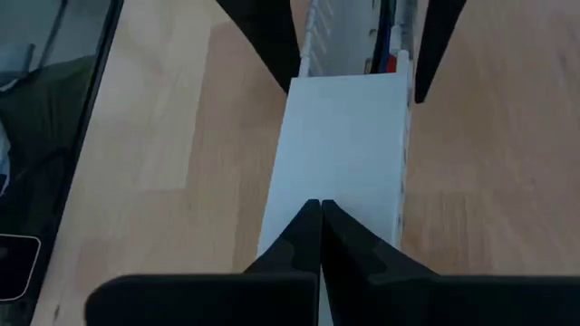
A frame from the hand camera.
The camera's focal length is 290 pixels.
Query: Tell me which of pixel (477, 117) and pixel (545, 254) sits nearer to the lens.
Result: pixel (545, 254)
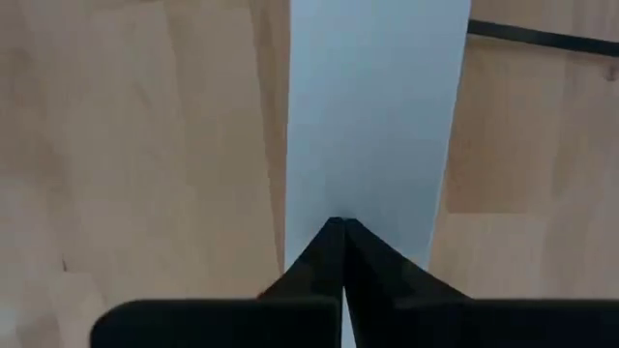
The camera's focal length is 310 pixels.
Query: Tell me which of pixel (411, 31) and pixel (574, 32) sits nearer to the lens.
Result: pixel (411, 31)
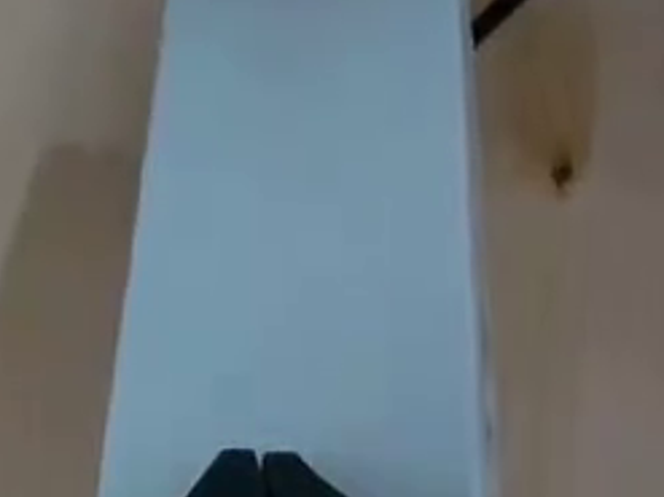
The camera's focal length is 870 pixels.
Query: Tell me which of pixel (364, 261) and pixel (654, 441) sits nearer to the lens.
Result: pixel (364, 261)
